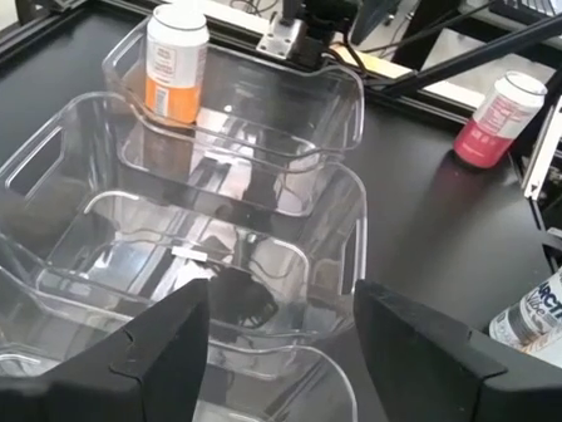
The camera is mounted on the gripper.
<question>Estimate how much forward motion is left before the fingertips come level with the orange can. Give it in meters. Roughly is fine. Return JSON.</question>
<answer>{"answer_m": 0.36}</answer>
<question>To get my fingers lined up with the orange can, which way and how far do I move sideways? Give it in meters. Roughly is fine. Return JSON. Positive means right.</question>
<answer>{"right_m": -0.09}</answer>
